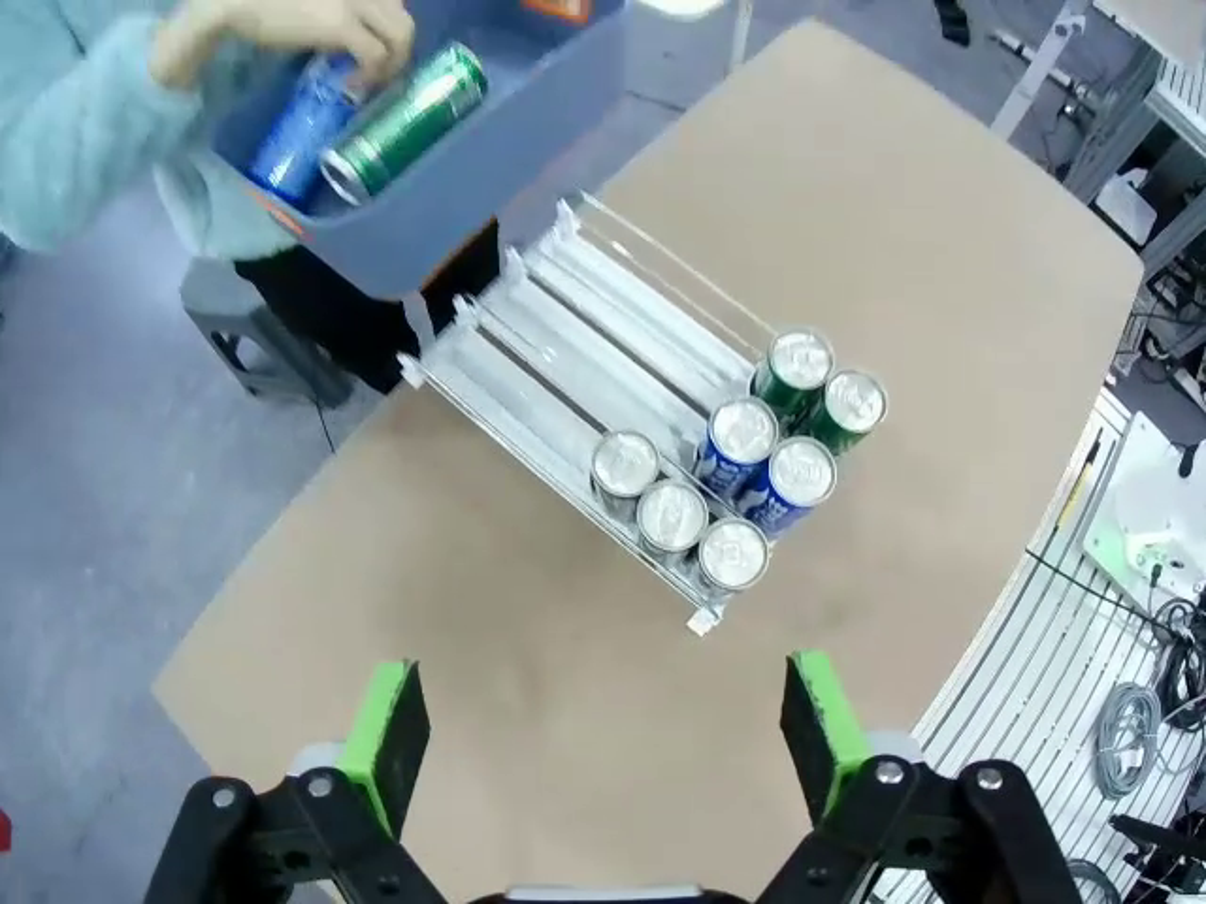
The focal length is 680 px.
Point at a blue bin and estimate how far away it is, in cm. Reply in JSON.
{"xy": [554, 70], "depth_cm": 41.1}
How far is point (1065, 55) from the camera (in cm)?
204.9
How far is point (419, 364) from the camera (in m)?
0.651
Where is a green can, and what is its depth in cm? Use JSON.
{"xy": [417, 113], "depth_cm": 42.1}
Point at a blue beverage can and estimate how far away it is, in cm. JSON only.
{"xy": [321, 108], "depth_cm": 39.5}
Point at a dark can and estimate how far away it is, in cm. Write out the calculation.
Location: (743, 428)
Opposite edges: (709, 423), (757, 465)
Size in the image = sqrt((757 - 709)**2 + (465 - 423)**2) = 64 px
Real size ~ 4.7 cm
Depth = focal length * real size / size in the image = 680 * 4.7 / 64 = 49.9 cm
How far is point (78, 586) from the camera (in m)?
1.453
